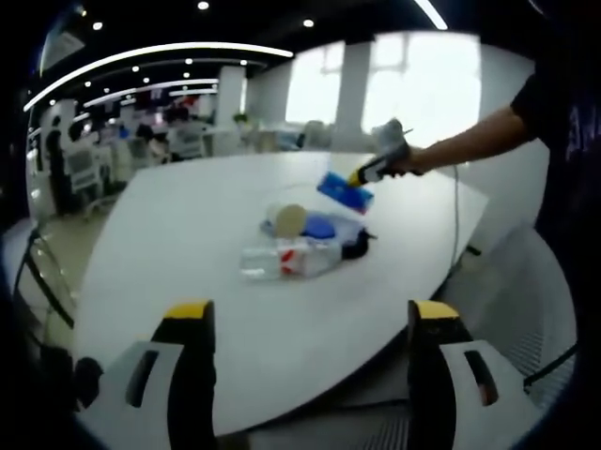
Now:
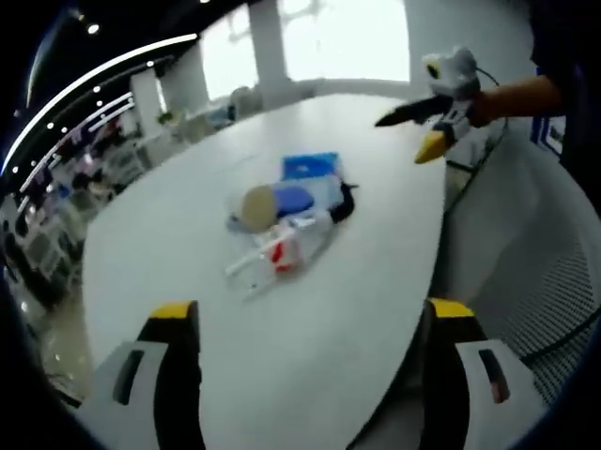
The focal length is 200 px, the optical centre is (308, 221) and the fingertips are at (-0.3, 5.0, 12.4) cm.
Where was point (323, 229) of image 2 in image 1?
[333, 257]
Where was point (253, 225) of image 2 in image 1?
[278, 231]
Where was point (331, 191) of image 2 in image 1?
[351, 232]
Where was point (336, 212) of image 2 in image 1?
[348, 249]
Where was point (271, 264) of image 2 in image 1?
[279, 262]
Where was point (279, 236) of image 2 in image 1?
[294, 245]
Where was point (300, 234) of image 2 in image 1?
[312, 251]
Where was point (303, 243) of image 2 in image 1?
[312, 259]
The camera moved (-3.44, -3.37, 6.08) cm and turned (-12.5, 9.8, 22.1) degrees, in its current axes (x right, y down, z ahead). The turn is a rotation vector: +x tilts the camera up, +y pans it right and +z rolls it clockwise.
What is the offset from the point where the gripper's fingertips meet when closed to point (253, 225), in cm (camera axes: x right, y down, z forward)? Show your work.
Same point in image 1: (278, 231)
Lens distortion: small
Without the rotation = (278, 231) rotated by (12.5, -9.8, -22.1) degrees = (240, 206)
Parallax in y = 206 - 225 = -19 px
Pixels from centre = 206 - 221 = -15 px
Depth = (focal length * move down - pixels from centre * move ahead) / parallax = (200 * (-3.37) - (-15) * 6.08) / (-19) = (-674 - (-91.2)) / (-19) = -582.8 / (-19) = 30.7 cm
Right of the camera ≈ -8.8 cm
Down from the camera ≈ 0.7 cm
Offset = (right, down, depth) - fingertips = (-8.8, 0.7, 30.7) - (-0.3, 5.0, 12.4) = (-8.5, -4.3, 18.3) cm
Would the fingertips close on that exact spot? no
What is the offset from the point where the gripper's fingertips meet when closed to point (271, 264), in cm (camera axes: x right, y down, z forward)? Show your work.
Same point in image 1: (279, 262)
Lens distortion: small
Without the rotation = (279, 262) rotated by (12.5, -9.8, -22.1) degrees = (254, 234)
Parallax in y = 234 - 264 = -30 px
Pixels from centre = 234 - 221 = 13 px
Depth = (focal length * move down - pixels from centre * move ahead) / parallax = (200 * (-3.37) - 13 * 6.08) / (-30) = (-674 - 79.04) / (-30) = -753.04 / (-30) = 25.1 cm
Right of the camera ≈ -4.8 cm
Down from the camera ≈ 5.7 cm
Offset = (right, down, depth) - fingertips = (-4.8, 5.7, 25.1) - (-0.3, 5.0, 12.4) = (-4.5, 0.7, 12.7) cm
Would the fingertips close on that exact spot? no
